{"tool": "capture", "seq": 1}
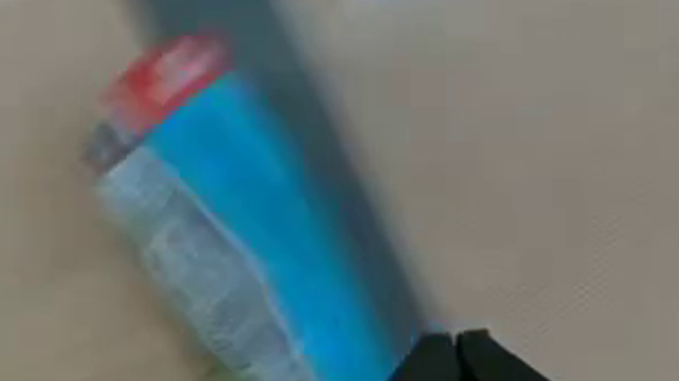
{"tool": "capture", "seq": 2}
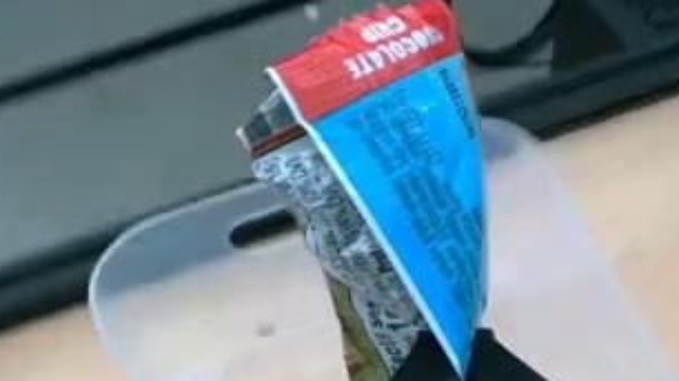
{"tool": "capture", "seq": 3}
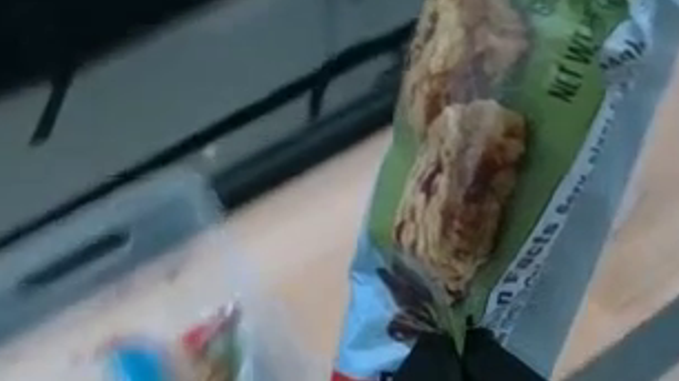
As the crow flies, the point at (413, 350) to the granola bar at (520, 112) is 3.7 centimeters.
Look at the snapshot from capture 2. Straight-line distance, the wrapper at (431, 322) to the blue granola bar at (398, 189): 1.8 centimeters.
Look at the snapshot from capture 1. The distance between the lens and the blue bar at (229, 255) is 12.7 centimeters.
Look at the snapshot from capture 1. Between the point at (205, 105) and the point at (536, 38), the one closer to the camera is the point at (205, 105).
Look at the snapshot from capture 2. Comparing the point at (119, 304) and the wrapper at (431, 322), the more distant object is the point at (119, 304).
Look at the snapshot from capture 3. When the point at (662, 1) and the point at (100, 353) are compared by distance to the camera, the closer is the point at (662, 1).
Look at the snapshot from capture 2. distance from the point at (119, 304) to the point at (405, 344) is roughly 22.9 centimeters
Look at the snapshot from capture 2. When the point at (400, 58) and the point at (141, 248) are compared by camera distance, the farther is the point at (141, 248).
